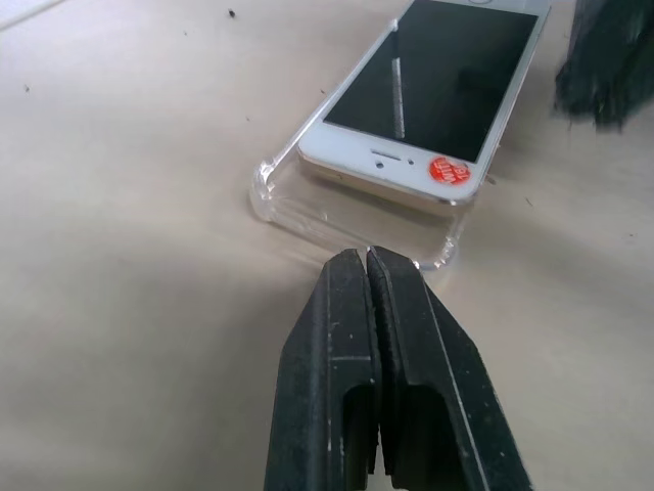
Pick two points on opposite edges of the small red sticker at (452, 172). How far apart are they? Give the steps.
Actual size ≈ 1.1 cm
Endpoints: (431, 165), (468, 179)
Size in the image = sqrt((468 - 431)^2 + (179 - 165)^2) = 40 px
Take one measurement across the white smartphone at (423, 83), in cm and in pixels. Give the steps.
Actual size ≈ 5.4 cm
Endpoints: (362, 59), (508, 116)
Size in the image = sqrt((508 - 362)^2 + (116 - 59)^2) = 157 px
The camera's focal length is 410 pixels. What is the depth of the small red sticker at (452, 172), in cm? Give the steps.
Distance from the camera = focal length * actual size / size in the image = 410 * 1.1 / 40 = 11.3 cm
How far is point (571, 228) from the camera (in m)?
0.11
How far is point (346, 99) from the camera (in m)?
0.13
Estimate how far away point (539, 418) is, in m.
0.08
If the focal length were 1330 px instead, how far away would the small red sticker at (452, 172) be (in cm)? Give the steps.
Distance from the camera = focal length * actual size / size in the image = 1330 * 1.1 / 40 = 36.6 cm
